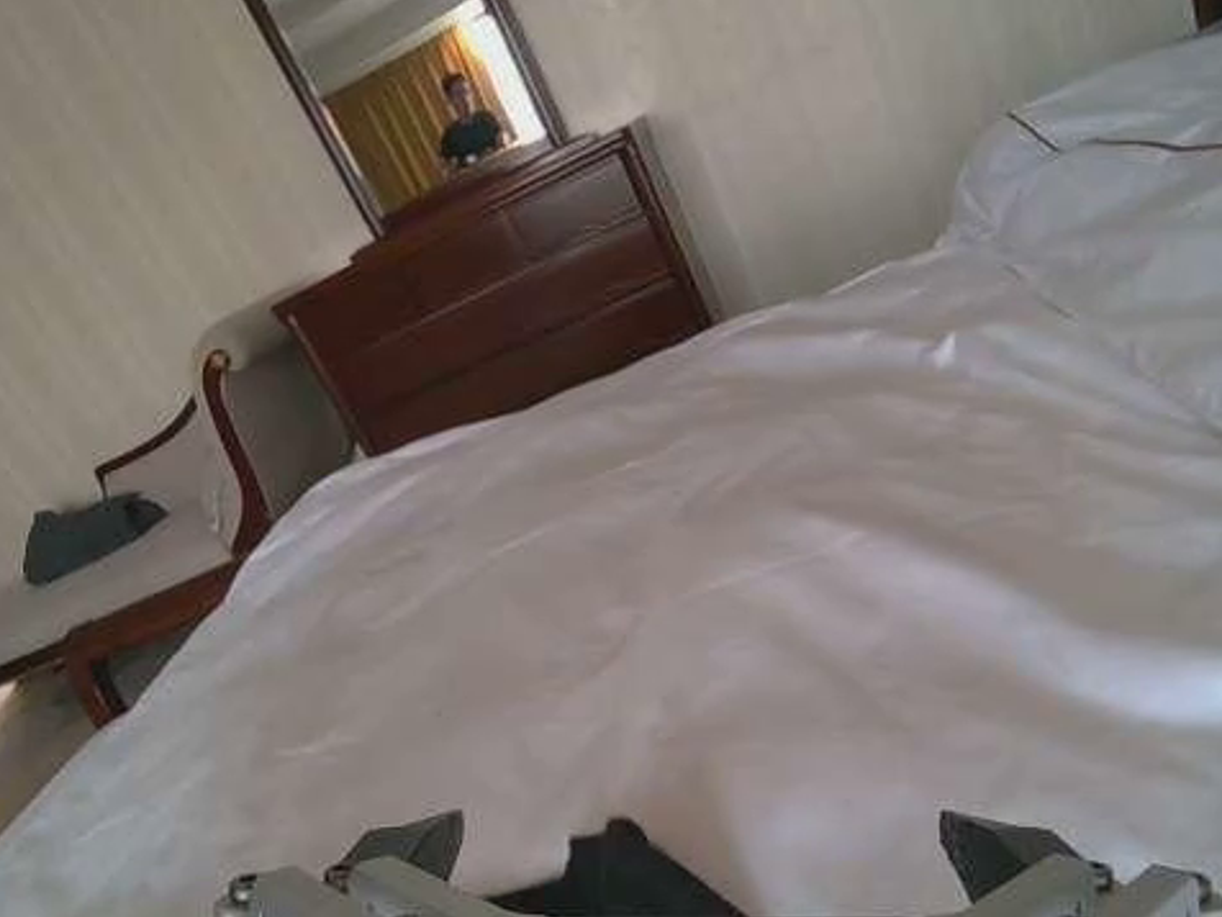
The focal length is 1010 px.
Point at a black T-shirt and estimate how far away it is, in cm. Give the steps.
Position in the image: (471, 137)
Edge pixels: (440, 153), (500, 123)
Apparent size = √((500 − 440)² + (153 − 123)²) = 67 px
Real size ≈ 20.5 cm
Distance = focal length × real size ÷ apparent size = 1010 × 20.5 ÷ 67 = 309.0 cm
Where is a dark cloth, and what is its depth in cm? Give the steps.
Position in the image: (65, 540)
Edge pixels: (24, 557), (148, 499)
Apparent size = √((148 − 24)² + (557 − 499)²) = 137 px
Real size ≈ 45.1 cm
Distance = focal length × real size ÷ apparent size = 1010 × 45.1 ÷ 137 = 332.5 cm
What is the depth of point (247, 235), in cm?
323.4
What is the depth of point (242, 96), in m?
3.036
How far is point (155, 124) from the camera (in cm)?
308.7
